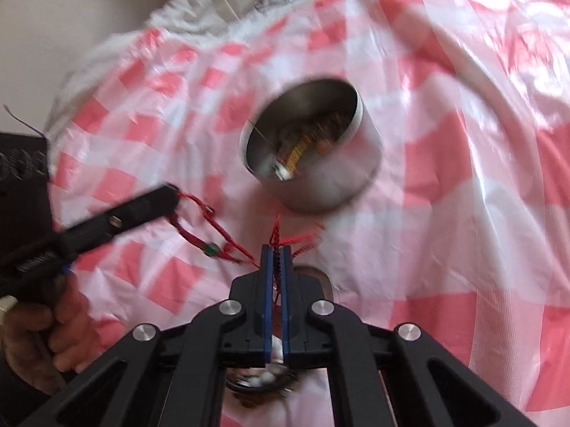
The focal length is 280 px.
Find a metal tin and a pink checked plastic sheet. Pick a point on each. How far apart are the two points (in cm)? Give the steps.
Metal tin: pixel (325, 180), depth ≈ 17.3 cm
Pink checked plastic sheet: pixel (489, 68), depth ≈ 14.0 cm
Offset in the image plane ≈ 14.7 cm
Depth offset = 17.3 - 14.0 = 3.3 cm
Straight-line distance = √(offset in the image plane² + depth offset²) = √(14.7² + 3.3²) = 15.1 cm
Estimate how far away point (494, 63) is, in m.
0.144
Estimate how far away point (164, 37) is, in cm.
47.9
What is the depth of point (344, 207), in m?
0.191
